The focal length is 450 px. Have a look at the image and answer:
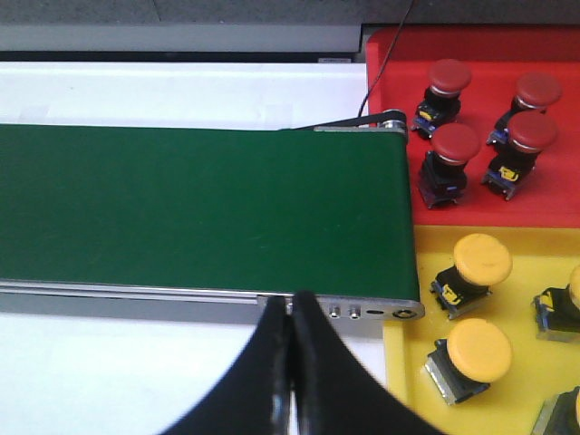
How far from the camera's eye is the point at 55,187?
365 mm

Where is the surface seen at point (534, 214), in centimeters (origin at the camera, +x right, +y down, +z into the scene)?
(20.4, 0.6, 37.2)

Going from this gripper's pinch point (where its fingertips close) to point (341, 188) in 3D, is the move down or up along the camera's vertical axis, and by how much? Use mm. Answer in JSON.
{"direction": "up", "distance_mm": 46}

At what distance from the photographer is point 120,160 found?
0.375 meters

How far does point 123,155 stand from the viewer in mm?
378

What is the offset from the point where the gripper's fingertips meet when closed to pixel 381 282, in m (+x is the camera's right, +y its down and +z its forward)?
(0.062, 0.020, 0.191)

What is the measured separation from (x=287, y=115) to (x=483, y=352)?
1.024 ft

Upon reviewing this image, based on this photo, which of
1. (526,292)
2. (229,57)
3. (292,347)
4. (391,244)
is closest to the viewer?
(292,347)

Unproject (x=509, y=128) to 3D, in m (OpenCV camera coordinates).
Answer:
(0.182, -0.064, 0.367)

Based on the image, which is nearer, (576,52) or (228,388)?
(228,388)

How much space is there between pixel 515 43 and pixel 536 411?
37.7 centimetres

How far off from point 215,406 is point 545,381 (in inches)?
13.57

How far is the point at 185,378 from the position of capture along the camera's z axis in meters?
0.349

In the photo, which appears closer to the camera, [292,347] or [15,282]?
[292,347]

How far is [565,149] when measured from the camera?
0.442m

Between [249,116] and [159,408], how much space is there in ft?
0.984

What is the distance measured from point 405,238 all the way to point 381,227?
0.062ft

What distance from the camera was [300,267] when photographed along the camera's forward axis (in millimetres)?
317

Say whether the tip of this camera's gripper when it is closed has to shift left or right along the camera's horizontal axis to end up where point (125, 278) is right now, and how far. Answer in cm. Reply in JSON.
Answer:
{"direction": "left", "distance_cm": 11.8}

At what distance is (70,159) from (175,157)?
0.292 feet

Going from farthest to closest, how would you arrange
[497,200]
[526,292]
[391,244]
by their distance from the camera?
[497,200], [526,292], [391,244]

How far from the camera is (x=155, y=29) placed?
0.515m

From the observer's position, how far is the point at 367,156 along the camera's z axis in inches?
14.40

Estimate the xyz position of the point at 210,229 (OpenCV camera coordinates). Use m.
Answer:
(-0.058, 0.017, 0.337)

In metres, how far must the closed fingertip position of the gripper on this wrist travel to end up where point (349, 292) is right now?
0.194

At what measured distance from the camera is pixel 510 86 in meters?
0.492
